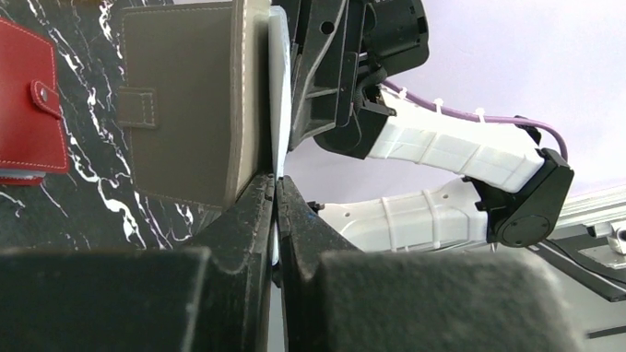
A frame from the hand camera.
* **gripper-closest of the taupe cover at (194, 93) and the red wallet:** the taupe cover
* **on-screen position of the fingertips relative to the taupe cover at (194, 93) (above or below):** below
